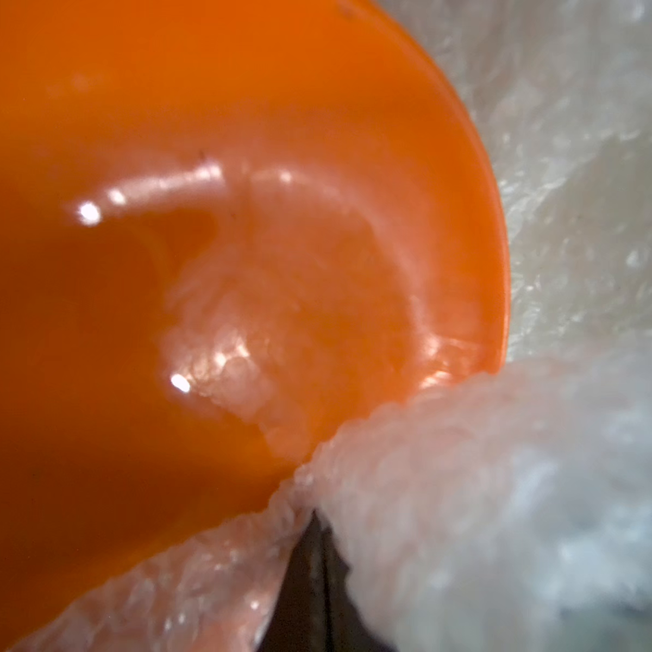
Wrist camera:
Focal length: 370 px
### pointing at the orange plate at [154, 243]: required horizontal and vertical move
3.2 cm to the left / 6.9 cm up

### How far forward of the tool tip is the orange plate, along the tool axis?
0.7 cm

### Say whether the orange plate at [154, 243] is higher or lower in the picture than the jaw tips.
higher

